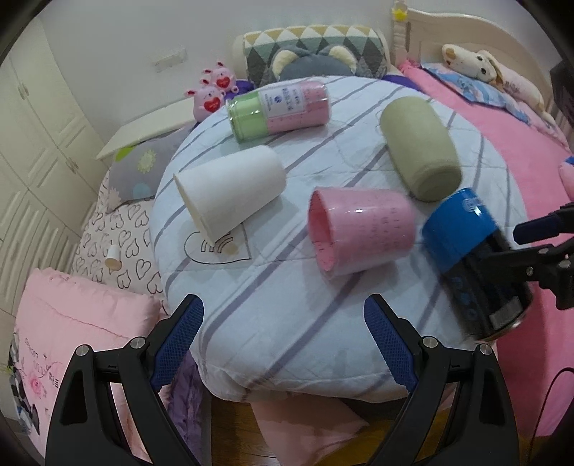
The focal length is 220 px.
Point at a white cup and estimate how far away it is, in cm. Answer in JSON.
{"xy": [230, 190], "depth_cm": 16.8}
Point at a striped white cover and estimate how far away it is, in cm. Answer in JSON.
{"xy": [273, 287], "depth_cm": 17.4}
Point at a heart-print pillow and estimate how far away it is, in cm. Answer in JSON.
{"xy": [122, 229], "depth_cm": 85.3}
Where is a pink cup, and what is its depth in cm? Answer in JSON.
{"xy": [359, 231], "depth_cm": 13.2}
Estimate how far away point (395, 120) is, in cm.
19.1
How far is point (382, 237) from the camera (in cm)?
13.4
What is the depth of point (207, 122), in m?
0.351
